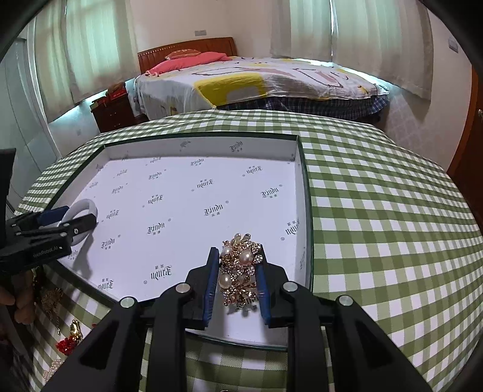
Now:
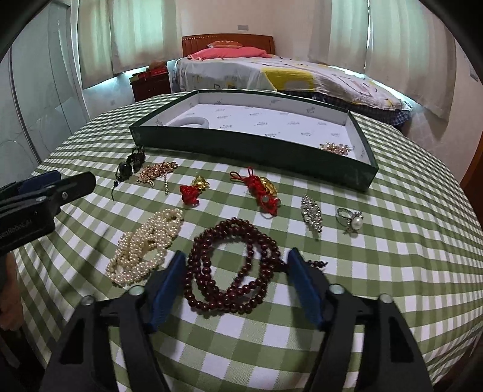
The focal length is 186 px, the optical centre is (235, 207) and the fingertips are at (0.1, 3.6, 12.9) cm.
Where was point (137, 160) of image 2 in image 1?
[37, 286]
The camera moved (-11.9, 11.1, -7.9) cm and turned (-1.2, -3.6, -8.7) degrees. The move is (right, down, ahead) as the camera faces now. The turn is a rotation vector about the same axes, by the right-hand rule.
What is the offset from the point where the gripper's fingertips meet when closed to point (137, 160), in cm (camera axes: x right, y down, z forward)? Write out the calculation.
Same point in image 1: (37, 286)
Lens distortion: too large to triangulate
Depth by eye ≈ 20.6 cm
Right of the camera ≈ -12.4 cm
Down from the camera ≈ -5.9 cm
From the fingertips = (right, down, depth) − fingertips = (-12.4, -5.9, 20.6) − (0.1, 3.6, 12.9) = (-12.5, -9.5, 7.7) cm
Would closing now pinch that exact spot? no
